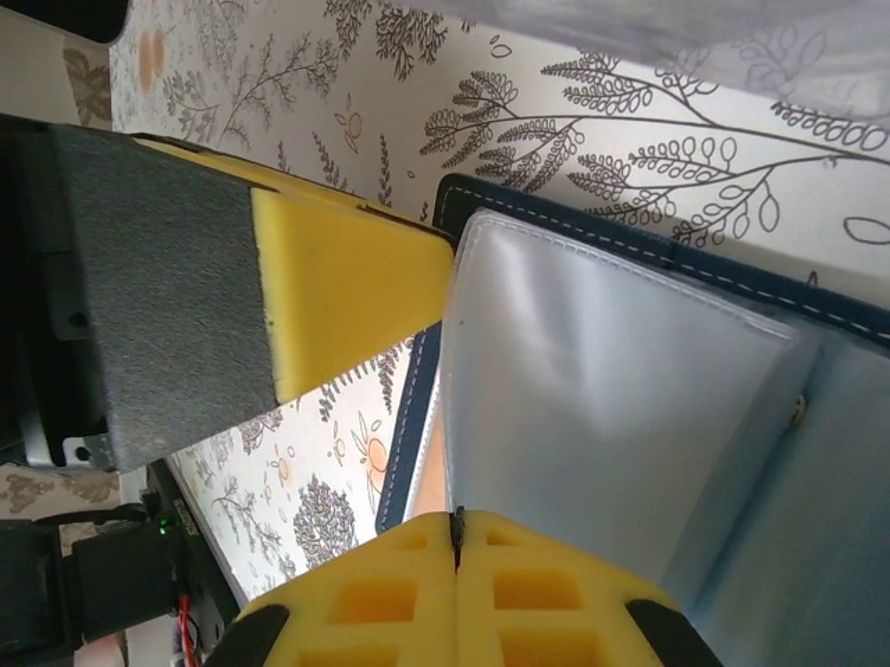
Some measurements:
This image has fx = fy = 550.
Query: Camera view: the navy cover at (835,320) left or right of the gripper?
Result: right
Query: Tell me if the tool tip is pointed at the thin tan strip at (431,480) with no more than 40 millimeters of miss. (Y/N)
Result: Y.
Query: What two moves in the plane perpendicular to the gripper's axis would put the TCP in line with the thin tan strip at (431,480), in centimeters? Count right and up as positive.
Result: (-0.5, -2.5)
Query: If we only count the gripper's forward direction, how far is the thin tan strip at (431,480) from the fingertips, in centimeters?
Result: 4.5
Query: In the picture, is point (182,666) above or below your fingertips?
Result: Below.
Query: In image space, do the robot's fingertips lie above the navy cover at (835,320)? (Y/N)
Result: N.
